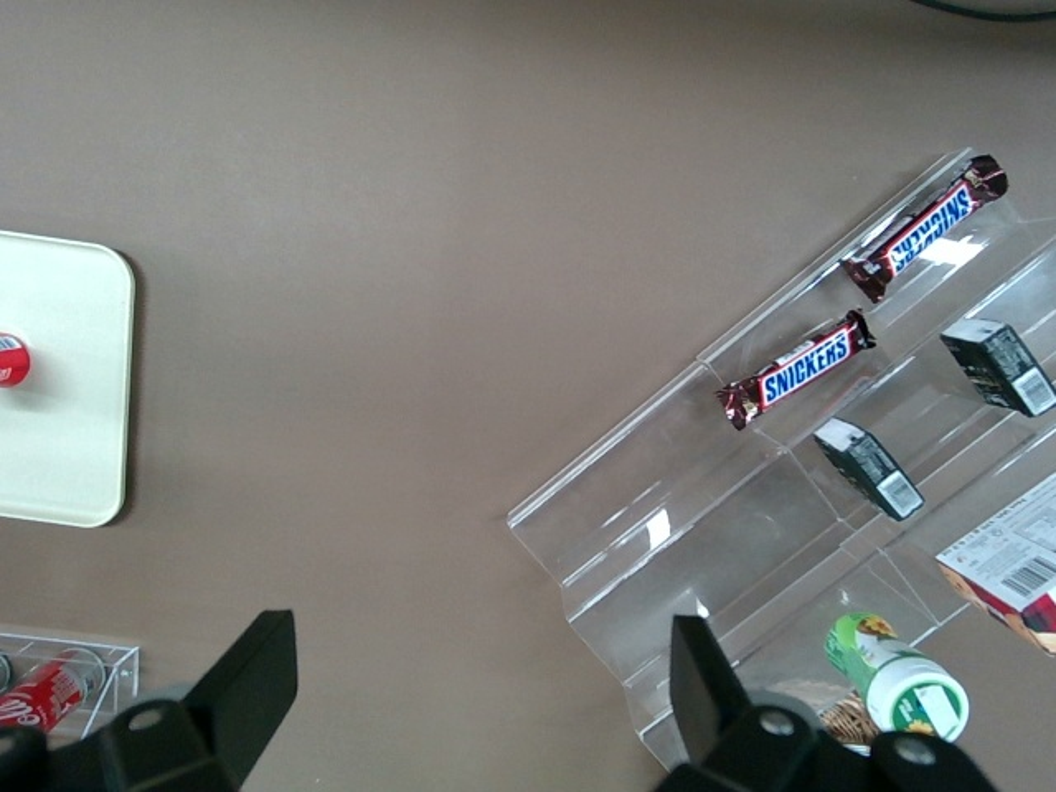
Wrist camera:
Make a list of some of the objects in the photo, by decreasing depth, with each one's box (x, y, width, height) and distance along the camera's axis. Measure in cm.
- clear plastic tray: [508, 150, 548, 617], 60.2 cm
- chocolate candy bar: [716, 310, 158, 119], 53.0 cm
- small black box: [813, 417, 111, 104], 46.5 cm

